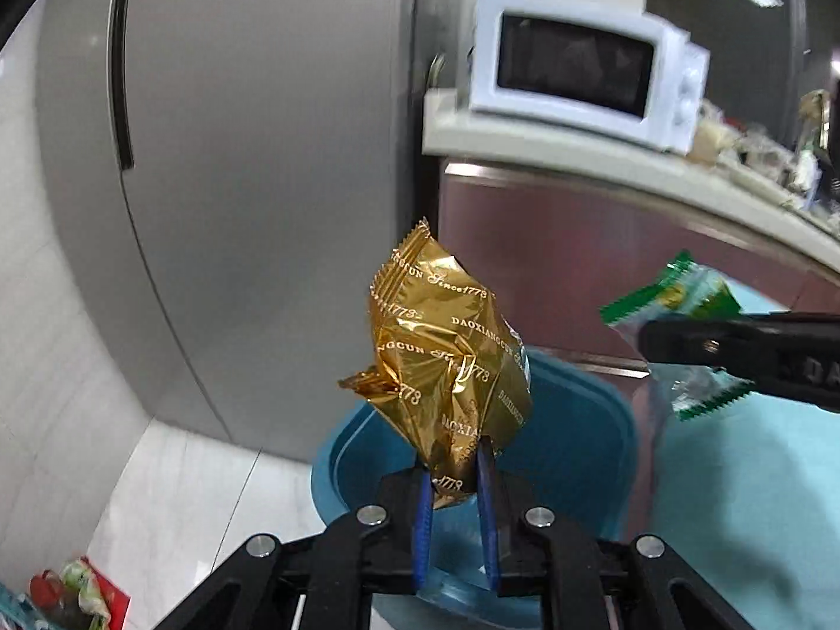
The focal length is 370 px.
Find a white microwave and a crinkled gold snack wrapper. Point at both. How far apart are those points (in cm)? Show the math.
White microwave: pixel (558, 59), depth ≈ 44.9 cm
Crinkled gold snack wrapper: pixel (450, 375), depth ≈ 11.8 cm
Gap in the image plane ≈ 55.1 cm
Depth gap = 44.9 − 11.8 = 33.1 cm
Distance = √(gap in the image plane² + depth gap²) = √(55.1² + 33.1²) = 64.3 cm
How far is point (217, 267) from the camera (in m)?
0.493
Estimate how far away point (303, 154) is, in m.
0.368
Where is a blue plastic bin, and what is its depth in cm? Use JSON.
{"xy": [578, 444], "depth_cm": 30.8}
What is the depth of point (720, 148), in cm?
55.8
